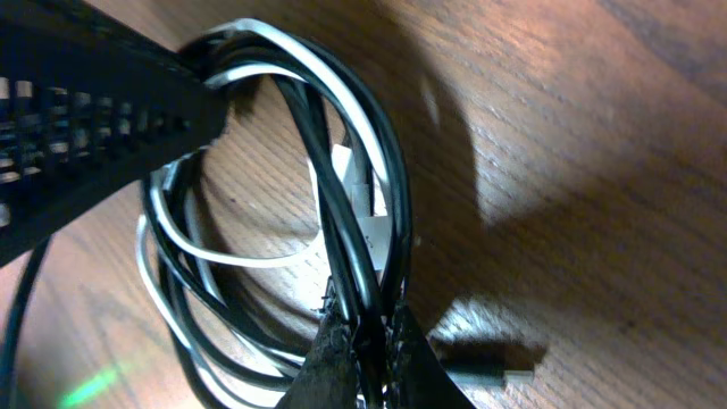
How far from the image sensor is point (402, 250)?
0.309 feet

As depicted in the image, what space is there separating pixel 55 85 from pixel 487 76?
0.093 meters

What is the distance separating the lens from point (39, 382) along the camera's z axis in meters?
0.280

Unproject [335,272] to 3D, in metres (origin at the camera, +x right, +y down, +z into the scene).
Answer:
(-0.006, 0.017, 0.091)

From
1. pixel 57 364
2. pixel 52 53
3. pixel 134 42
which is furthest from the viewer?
pixel 57 364

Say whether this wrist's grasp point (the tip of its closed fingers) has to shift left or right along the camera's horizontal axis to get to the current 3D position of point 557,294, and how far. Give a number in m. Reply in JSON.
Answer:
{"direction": "right", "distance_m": 0.050}

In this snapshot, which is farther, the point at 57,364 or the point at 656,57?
the point at 57,364

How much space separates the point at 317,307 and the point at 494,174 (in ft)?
0.249

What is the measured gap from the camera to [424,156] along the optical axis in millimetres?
101

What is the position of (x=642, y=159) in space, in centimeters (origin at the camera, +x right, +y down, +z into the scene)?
(6.1, -0.9, 7.8)

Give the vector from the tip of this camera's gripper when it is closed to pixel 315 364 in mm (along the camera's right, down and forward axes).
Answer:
(-8, -4, -25)

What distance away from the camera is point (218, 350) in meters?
0.159

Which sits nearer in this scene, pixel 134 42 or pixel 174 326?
pixel 134 42

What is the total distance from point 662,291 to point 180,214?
0.516ft

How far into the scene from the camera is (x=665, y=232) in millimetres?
79

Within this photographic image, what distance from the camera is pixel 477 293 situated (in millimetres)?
102

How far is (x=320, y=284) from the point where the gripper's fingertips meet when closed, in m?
0.036

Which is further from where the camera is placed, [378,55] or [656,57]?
[378,55]

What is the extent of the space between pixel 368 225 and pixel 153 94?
0.211ft

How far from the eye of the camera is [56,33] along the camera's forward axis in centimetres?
6.9

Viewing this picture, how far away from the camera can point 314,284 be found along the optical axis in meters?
0.129

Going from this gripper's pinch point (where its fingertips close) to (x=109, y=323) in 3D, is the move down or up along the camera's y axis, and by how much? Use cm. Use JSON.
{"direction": "down", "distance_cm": 3.3}

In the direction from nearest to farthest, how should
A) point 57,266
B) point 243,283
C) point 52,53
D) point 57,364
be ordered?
point 52,53, point 243,283, point 57,266, point 57,364

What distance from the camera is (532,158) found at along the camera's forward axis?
89 mm

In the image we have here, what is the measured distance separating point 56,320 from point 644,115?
0.323 meters

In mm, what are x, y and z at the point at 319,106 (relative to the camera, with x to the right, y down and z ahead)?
(-12, -28, 107)

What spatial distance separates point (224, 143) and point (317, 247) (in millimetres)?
54
